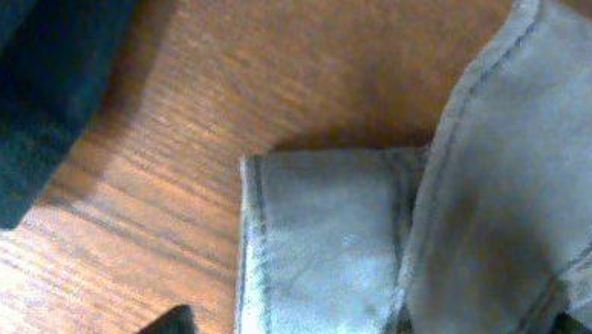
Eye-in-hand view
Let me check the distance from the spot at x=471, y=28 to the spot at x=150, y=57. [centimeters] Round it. 9 cm
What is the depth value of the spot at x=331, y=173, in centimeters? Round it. 13 cm
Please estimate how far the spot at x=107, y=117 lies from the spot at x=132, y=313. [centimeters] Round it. 6 cm
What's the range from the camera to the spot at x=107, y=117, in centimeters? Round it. 15 cm
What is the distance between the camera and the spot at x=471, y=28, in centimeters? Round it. 14 cm
